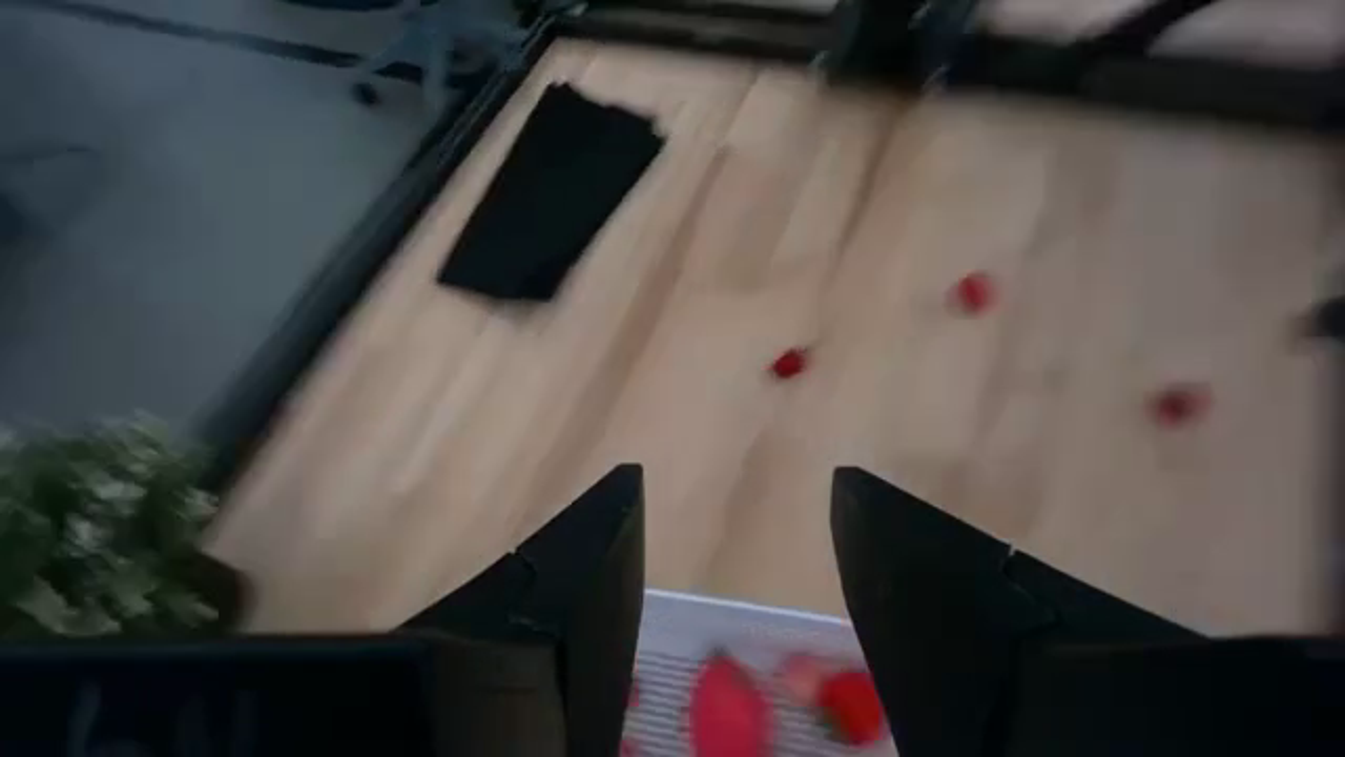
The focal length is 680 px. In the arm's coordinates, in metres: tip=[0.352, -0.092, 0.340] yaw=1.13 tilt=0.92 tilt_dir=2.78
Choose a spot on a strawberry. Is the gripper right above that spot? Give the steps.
Strawberry: at (730, 705)
Where the gripper would land: (761, 726)
Offset right in the picture: about -0.016 m
Offset up in the picture: about 0.009 m
Picture right, in the arm's axes = (cos(yaw), sin(yaw)) = (cos(1.13), sin(1.13)) = (0.427, 0.904)
Picture up, in the arm's axes = (-sin(yaw), cos(yaw)) = (-0.904, 0.427)
Move = offset right * picture right + offset up * picture up = -0.016 * (0.427, 0.904) + 0.009 * (-0.904, 0.427) = (-0.015, -0.011) m
New position = tip + move = (0.352, -0.092) + (-0.015, -0.011) = (0.337, -0.103) m
Distance to move = sqrt((-0.015)^2 + (-0.011)^2) = 0.019 m
Lined up (within 0.02 m)? 0.019 < 0.02, so yes
